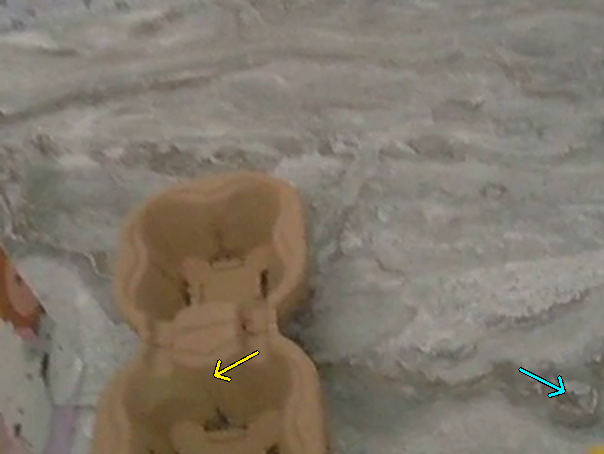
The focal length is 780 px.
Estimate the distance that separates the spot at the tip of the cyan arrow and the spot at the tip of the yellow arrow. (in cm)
Just about 16.3cm.
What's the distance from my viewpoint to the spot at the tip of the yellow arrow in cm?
I'd estimate 37.6cm.
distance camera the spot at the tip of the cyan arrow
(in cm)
That's 39.0cm.
